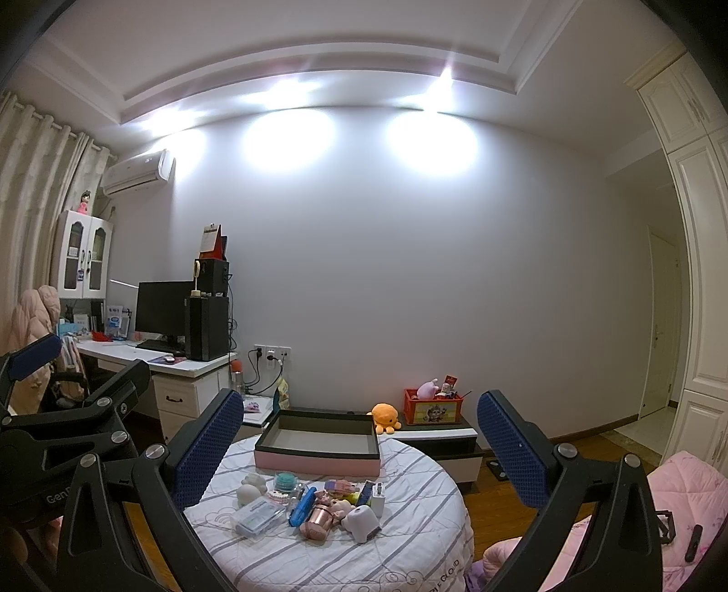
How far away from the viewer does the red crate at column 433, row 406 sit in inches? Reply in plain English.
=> It's roughly 59.2 inches from the lens.
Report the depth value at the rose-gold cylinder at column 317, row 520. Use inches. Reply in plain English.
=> Around 13.8 inches.
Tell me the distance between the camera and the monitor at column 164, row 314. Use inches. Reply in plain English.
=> Looks like 60.7 inches.
